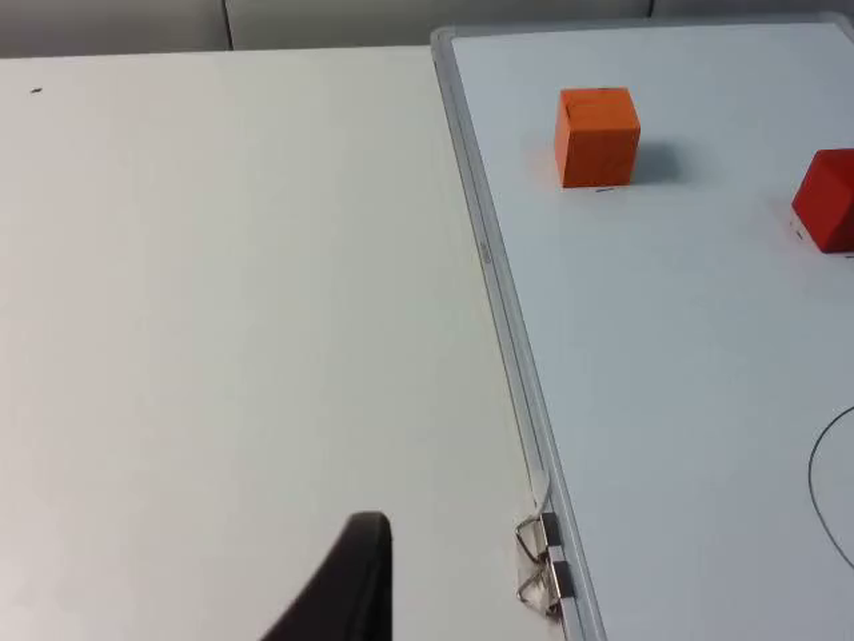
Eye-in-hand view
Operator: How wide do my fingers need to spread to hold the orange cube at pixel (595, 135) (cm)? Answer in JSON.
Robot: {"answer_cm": 5.8}
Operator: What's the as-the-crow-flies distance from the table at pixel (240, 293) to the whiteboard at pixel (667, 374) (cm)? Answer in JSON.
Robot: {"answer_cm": 27.4}
